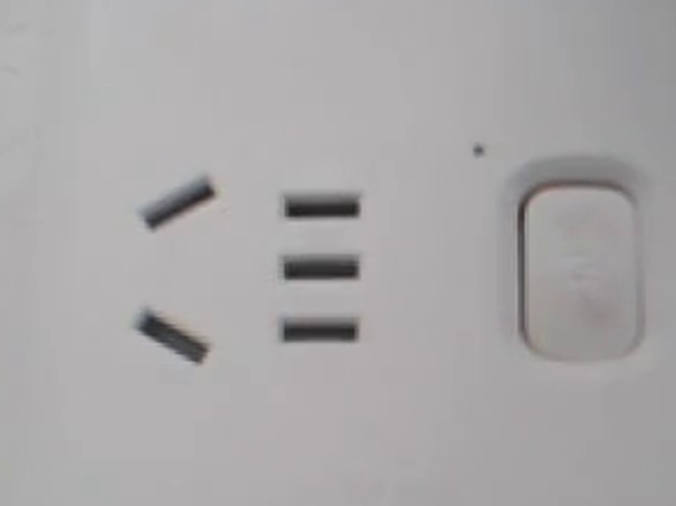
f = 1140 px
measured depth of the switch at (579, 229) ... 11.1 cm
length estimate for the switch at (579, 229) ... 1.7 cm
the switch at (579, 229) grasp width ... 1.1 cm
